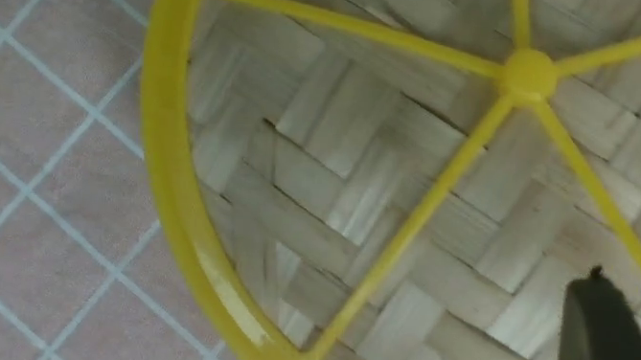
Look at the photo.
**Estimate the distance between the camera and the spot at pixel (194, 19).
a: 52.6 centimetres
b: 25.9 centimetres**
b

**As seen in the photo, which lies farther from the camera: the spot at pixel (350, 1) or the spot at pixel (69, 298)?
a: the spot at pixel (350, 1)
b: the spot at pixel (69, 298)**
b

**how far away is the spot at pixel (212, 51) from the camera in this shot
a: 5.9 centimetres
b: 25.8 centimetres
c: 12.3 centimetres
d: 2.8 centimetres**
b

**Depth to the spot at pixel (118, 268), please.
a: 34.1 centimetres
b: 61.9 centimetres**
a

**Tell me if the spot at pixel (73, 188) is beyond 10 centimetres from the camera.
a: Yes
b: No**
a

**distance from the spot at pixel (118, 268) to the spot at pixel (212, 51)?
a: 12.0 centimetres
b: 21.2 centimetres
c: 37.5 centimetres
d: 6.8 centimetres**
a

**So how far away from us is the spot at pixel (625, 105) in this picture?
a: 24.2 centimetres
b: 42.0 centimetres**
a

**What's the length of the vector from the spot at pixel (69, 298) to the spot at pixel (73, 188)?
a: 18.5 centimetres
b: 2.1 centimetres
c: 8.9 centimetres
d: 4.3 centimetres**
d

